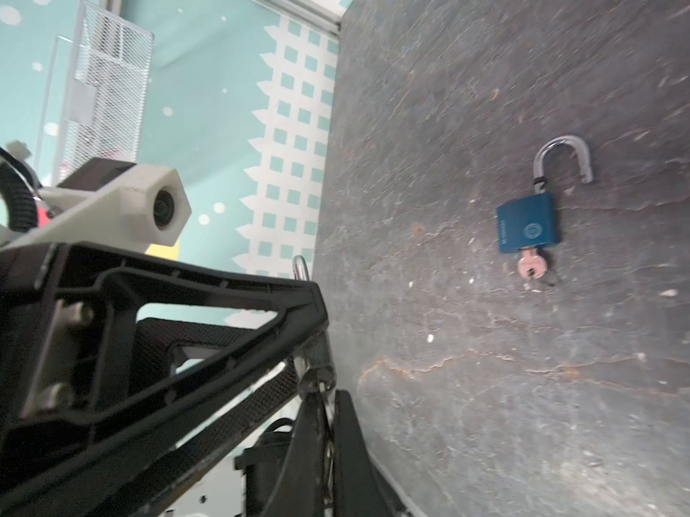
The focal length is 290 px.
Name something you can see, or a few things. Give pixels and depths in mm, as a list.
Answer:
- key (323,389): 97 mm

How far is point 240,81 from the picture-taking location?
59.7 cm

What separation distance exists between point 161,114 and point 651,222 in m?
0.684

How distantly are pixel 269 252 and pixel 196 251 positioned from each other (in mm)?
149

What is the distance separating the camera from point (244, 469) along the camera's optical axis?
0.979ft

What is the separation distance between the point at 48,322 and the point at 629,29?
314 millimetres

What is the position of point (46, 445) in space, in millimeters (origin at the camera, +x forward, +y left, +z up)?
(58, 62, -36)

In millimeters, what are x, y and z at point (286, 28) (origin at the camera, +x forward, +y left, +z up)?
(639, 135, 493)

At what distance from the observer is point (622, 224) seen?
180 mm

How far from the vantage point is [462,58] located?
0.300m

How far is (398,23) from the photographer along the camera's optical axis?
415 mm

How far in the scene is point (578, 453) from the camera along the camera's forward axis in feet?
0.619

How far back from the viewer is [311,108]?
0.675 m

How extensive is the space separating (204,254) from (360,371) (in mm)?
386

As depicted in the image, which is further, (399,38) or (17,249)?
(399,38)

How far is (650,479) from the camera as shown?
0.163 meters

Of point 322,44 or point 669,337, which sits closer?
point 669,337

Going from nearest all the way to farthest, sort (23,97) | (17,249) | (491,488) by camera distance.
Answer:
(17,249)
(491,488)
(23,97)
